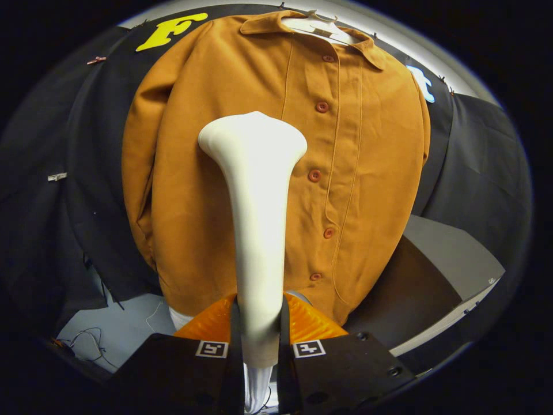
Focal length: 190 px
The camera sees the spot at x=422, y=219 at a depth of 36 cm.
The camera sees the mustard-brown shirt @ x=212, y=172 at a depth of 19 cm.
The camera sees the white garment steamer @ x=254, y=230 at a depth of 12 cm.
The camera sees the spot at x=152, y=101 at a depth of 15 cm.
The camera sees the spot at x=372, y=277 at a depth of 26 cm.
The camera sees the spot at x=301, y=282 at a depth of 25 cm.
